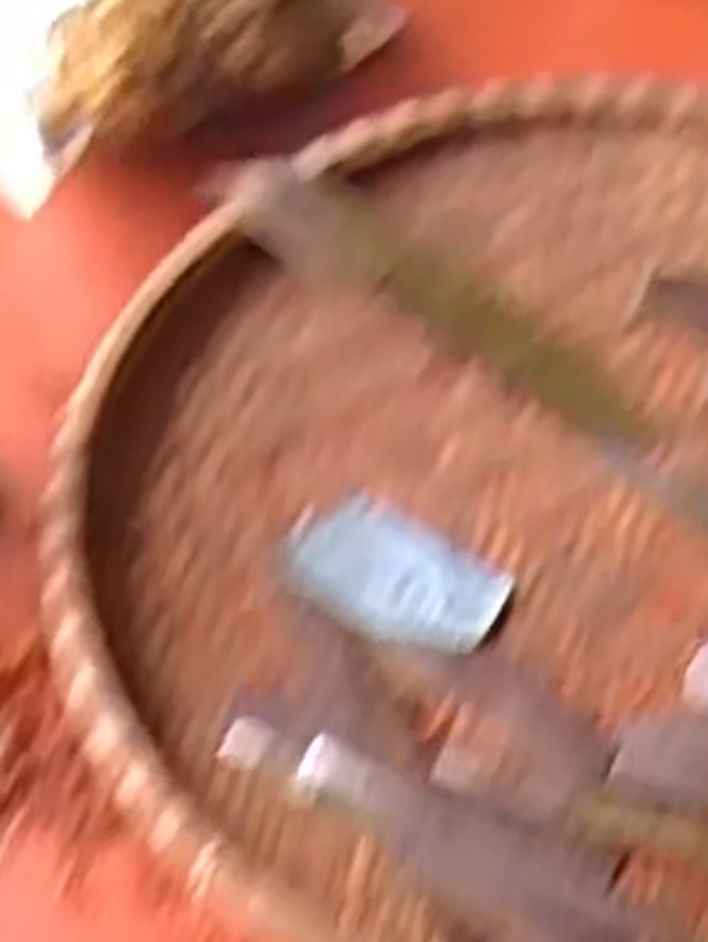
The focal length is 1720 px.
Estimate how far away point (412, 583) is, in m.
0.55
